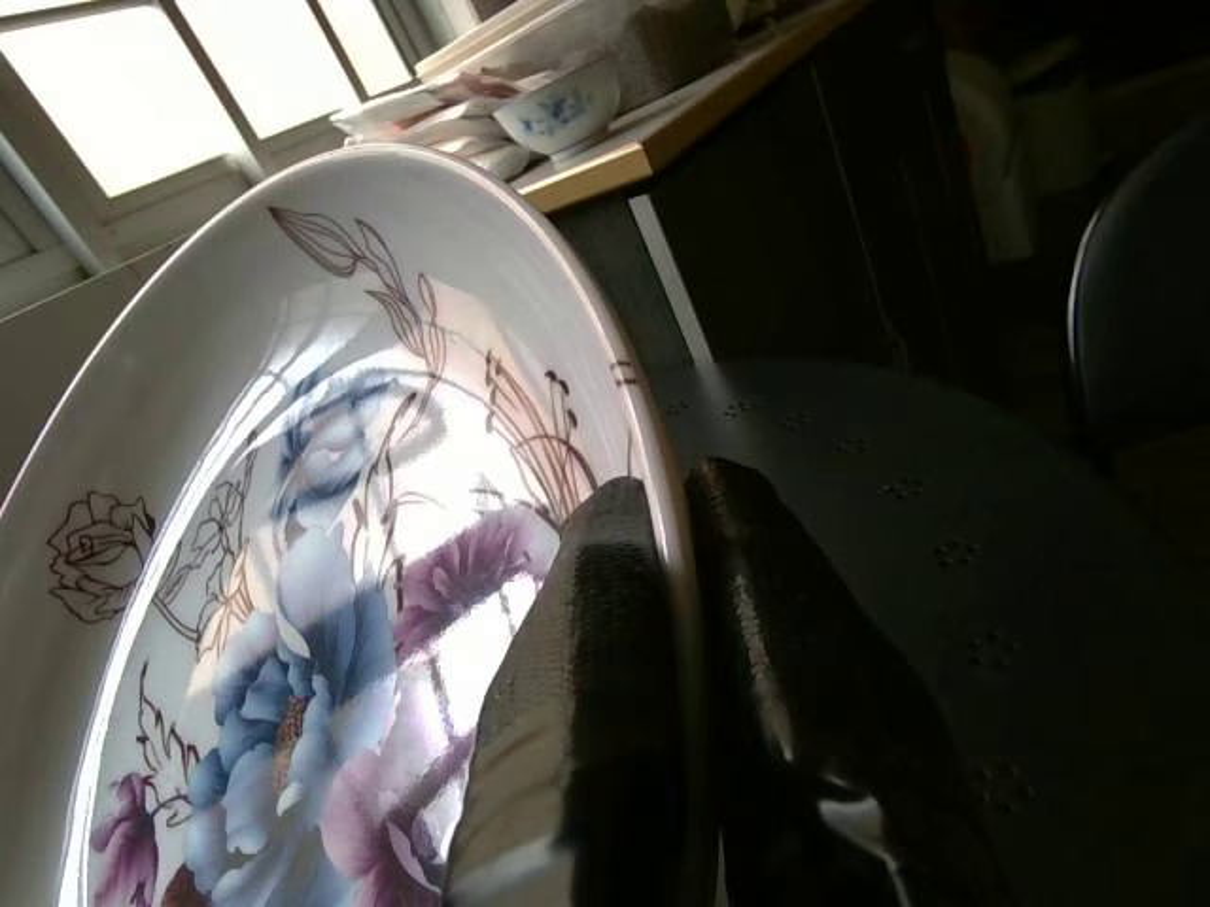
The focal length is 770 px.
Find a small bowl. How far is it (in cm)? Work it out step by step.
Pixel: (570, 112)
Edge pixels: (514, 139), (619, 88)
Size in the image = sqrt((619 - 514)**2 + (139 - 88)**2) = 117 px
True size ~ 9.7 cm
Distance from the camera = focal length * true size / size in the image = 770 * 9.7 / 117 = 63.8 cm
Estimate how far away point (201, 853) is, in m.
0.14
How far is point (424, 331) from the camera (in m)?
0.14
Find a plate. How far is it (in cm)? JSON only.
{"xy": [284, 511], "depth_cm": 16.3}
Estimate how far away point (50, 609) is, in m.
0.19
